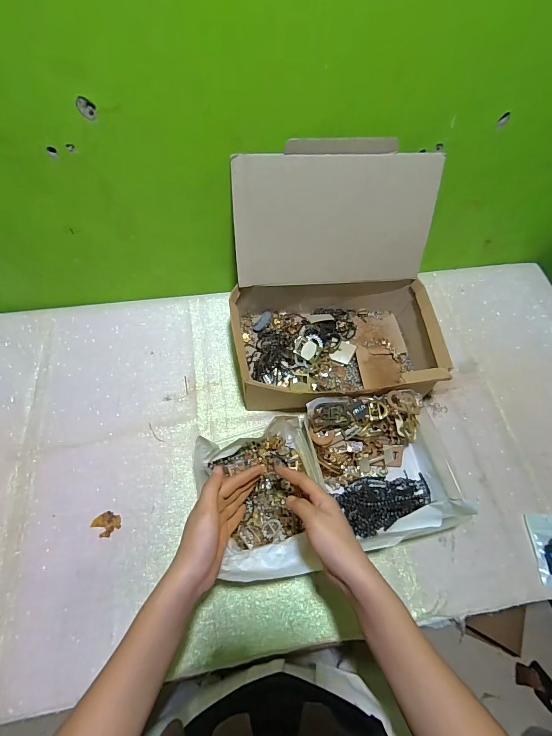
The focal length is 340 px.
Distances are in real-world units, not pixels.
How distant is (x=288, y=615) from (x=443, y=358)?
431mm

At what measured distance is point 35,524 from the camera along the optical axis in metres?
0.50

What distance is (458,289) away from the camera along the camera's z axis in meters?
0.74

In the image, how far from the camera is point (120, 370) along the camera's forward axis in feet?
2.00

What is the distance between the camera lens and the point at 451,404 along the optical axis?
61.8 centimetres

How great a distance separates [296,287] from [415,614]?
0.53 metres

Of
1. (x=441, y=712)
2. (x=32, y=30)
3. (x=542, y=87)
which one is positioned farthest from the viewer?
(x=542, y=87)

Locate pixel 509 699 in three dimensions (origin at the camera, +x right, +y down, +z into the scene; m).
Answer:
(0.644, 0.912, 0.945)

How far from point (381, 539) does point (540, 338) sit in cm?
52.3

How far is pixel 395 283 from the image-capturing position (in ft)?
2.04

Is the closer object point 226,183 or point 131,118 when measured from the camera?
point 131,118

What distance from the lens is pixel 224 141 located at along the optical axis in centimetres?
46.8

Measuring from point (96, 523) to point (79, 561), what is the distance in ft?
0.17

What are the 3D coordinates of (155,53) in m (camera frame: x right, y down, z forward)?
(-0.135, -0.354, 0.386)

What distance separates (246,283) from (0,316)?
0.47 metres

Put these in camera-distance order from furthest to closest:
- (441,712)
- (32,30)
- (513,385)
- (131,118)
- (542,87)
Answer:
(513,385) → (542,87) → (131,118) → (32,30) → (441,712)

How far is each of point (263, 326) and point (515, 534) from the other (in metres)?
0.52

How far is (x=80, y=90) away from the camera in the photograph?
388 mm

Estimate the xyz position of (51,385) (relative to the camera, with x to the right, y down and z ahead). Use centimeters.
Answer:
(-38.5, 2.9, 59.0)

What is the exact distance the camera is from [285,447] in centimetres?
52.4

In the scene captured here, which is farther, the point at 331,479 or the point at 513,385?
the point at 513,385

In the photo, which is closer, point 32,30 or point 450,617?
point 32,30

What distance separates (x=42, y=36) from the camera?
1.137 ft
